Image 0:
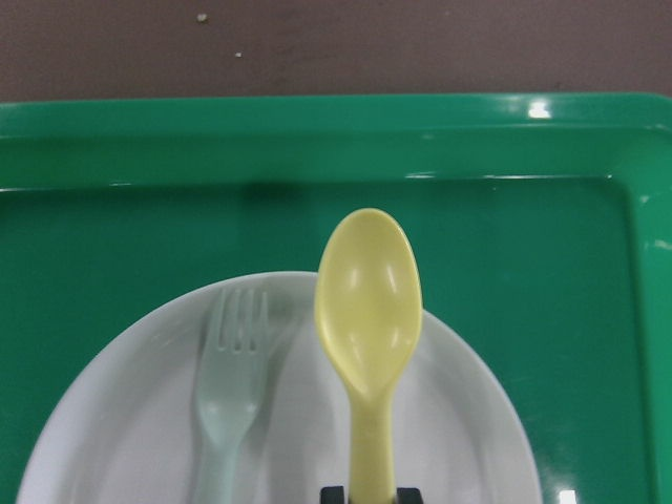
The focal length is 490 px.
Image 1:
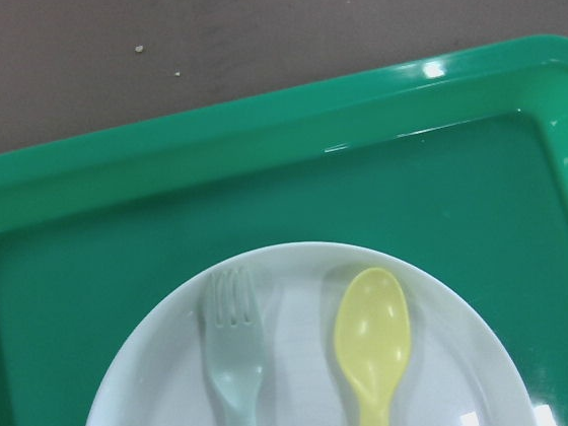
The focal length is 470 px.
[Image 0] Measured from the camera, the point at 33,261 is 19.8 centimetres away.
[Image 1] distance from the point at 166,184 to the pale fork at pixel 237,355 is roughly 8.4 centimetres
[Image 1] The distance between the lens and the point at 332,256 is 20.6 centimetres.
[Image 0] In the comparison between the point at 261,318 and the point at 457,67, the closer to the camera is the point at 261,318.
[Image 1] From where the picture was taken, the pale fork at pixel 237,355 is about 19.9 centimetres away.
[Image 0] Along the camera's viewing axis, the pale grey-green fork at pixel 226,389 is 18.5 centimetres out.
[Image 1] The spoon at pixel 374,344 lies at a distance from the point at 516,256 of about 8.4 centimetres.
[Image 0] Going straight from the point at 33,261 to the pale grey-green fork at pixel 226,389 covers 9.6 centimetres.
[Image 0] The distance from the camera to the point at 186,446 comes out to 18.5 centimetres.
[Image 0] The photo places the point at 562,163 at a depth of 20.8 centimetres.
